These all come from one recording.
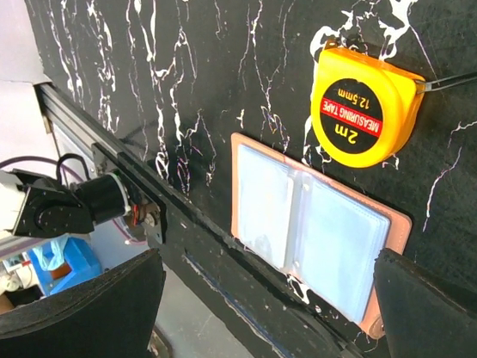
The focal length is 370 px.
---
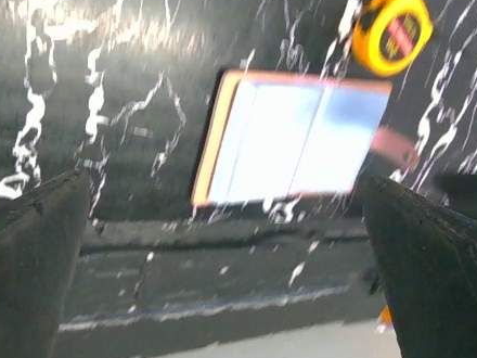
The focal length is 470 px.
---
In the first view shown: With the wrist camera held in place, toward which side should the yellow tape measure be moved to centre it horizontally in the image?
Left.

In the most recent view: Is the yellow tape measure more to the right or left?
Right.

